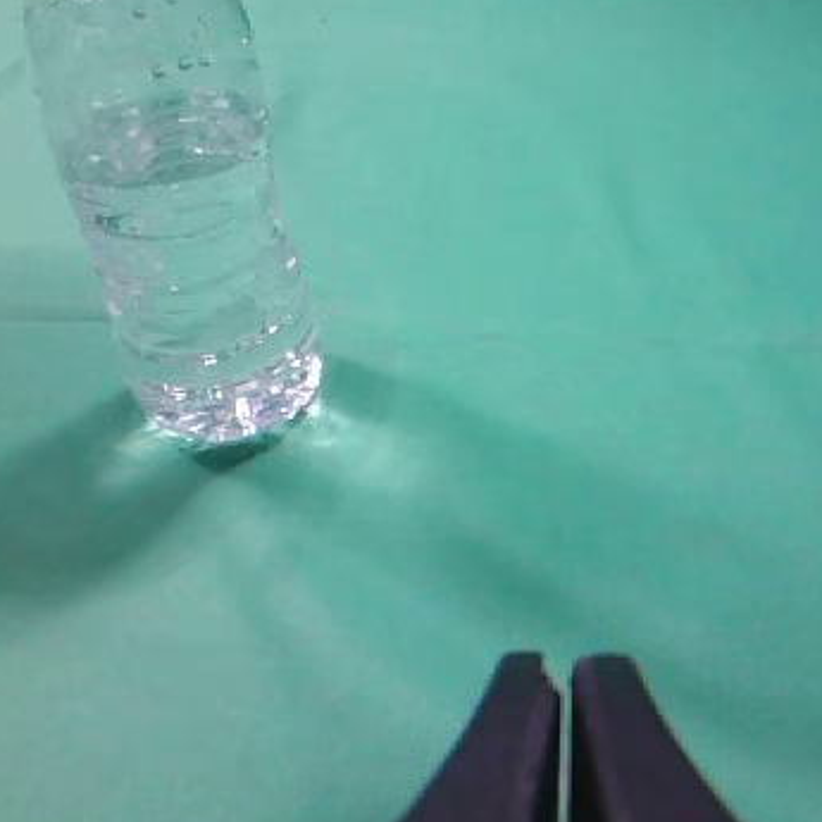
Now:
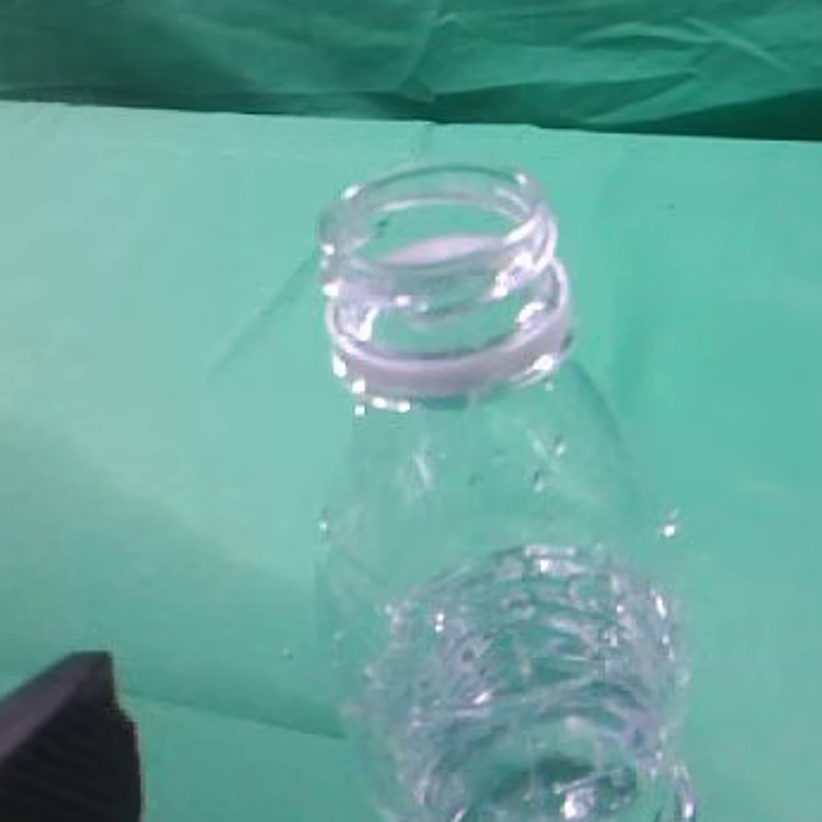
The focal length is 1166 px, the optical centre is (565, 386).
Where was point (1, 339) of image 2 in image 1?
out of view
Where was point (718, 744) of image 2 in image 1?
[338, 294]
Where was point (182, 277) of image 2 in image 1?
out of view
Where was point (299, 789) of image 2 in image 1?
[32, 349]
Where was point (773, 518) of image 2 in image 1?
[386, 185]
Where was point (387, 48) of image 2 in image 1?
out of view
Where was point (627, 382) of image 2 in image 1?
[285, 123]
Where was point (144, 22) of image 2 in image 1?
out of view
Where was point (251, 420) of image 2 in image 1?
out of view
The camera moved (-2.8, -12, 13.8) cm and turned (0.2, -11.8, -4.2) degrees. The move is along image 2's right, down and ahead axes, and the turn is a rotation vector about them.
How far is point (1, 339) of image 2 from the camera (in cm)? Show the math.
Match in image 1: out of view, so can't triangulate
Depth by eye: about 47.3 cm
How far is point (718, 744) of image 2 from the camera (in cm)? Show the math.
Match in image 1: (338, 294)
Lens distortion: small
Corrected for the turn = (338, 294) rotated by (-0.2, 11.8, 4.2) degrees = (588, 292)
Disparity in y = 292 - 744 = -452 px
Pixels from centre = 292 - 386 = -94 px
Depth = (focal length * move down - pixels from centre * move ahead) / disparity = (1166 * (-12) - (-94) * 13.8) / (-452) = (-13992 - (-1297.2)) / (-452) = -12694.8 / (-452) = 28.1 cm
